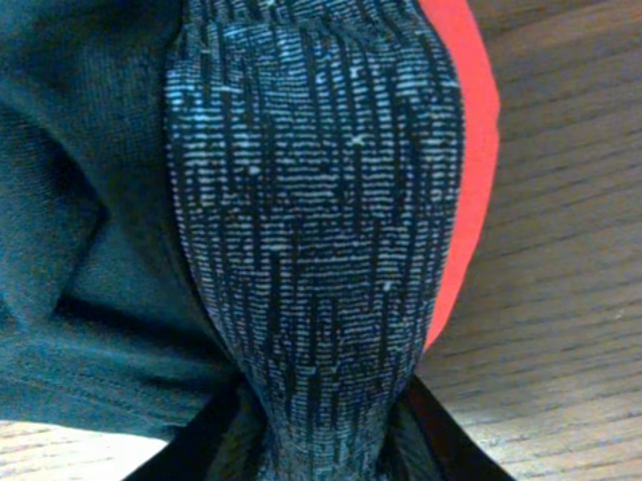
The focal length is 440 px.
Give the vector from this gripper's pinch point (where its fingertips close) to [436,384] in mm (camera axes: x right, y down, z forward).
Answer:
(25, -2, 2)

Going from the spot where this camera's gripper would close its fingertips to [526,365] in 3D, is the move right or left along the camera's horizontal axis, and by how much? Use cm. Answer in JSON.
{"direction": "right", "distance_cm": 4.4}

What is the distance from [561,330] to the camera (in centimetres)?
9.2

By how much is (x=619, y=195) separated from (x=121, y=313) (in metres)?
0.11

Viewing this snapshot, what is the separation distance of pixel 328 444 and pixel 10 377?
8.1 cm

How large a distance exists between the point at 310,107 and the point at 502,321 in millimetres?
62

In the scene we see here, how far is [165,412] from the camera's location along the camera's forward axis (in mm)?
102

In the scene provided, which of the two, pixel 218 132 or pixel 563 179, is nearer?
pixel 218 132

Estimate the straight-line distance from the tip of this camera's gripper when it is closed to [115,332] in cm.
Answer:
4.8

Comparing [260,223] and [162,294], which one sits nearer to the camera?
[260,223]

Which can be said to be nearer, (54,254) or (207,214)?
(207,214)

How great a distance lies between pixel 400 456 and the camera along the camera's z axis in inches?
2.89

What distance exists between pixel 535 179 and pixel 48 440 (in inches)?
5.12

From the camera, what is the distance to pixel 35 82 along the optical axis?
81 mm

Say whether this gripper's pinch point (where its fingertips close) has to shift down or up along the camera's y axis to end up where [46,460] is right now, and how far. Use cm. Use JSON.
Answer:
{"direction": "down", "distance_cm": 2.2}

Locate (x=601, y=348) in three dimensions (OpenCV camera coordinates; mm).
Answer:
(60, 23, 92)

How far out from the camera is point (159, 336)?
9.6 centimetres

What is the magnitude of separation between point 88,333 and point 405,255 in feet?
0.24

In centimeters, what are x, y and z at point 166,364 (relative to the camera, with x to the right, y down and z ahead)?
(-3.4, 2.8, 9.7)

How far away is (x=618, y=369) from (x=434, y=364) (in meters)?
0.04

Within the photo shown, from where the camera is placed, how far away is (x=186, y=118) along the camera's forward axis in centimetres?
6.3

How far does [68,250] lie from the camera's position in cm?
9.1

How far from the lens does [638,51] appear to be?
0.08 meters

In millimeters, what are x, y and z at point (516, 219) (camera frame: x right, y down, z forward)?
(40, -4, 88)

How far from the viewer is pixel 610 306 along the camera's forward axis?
9.0cm
